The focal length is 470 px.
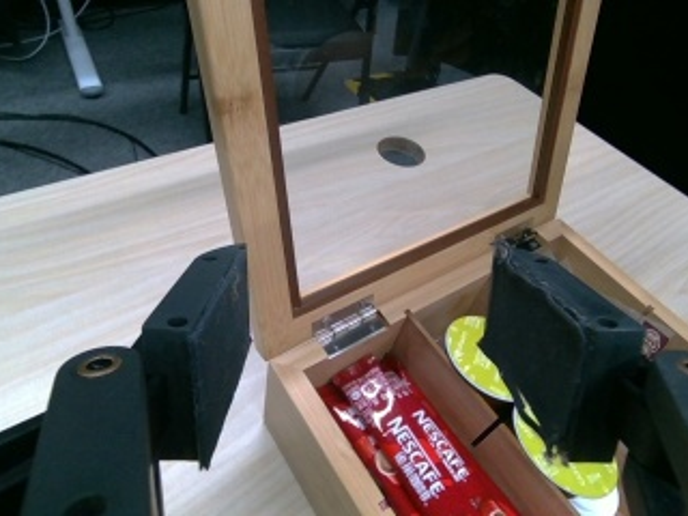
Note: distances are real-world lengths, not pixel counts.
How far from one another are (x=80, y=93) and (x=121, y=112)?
6.61 inches

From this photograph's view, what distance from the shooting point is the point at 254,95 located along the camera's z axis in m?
0.168

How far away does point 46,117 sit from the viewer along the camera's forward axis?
4.489 feet

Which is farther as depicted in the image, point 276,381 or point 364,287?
point 364,287

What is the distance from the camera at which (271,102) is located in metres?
0.173

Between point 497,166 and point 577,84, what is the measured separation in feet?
0.222

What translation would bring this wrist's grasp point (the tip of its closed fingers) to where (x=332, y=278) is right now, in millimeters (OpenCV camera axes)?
(-12, 3, 118)

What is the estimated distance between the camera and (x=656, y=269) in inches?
16.56

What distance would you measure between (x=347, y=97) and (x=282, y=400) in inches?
5.65

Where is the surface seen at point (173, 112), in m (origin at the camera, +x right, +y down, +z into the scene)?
(-0.553, -0.469, 1.490)

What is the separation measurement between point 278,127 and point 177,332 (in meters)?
0.128

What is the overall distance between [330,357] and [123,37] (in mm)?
1942

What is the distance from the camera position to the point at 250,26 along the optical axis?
156 millimetres

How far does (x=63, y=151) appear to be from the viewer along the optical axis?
1288mm

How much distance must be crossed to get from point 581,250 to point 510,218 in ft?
0.183

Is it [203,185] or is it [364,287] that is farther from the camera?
[203,185]

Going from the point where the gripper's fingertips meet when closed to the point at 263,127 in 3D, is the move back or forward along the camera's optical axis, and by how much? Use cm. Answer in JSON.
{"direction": "forward", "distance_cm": 6.1}

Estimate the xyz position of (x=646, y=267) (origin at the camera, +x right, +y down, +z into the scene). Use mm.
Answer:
(269, 9, 421)

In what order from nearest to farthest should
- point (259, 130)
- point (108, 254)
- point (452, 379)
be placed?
point (259, 130) < point (452, 379) < point (108, 254)

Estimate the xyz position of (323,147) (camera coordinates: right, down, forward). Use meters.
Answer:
(-0.009, -0.048, 0.200)

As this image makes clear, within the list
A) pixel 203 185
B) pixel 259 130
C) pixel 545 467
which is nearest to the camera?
pixel 259 130

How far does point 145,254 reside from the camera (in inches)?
13.47

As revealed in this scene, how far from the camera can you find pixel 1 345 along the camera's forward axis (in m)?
0.279

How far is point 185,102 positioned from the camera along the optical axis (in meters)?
1.434

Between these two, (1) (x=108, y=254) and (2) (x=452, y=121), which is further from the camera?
(1) (x=108, y=254)

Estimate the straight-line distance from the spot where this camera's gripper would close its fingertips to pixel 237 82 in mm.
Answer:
95

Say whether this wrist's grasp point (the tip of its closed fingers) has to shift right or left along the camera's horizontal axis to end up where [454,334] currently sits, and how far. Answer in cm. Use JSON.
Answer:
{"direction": "right", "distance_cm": 5.2}
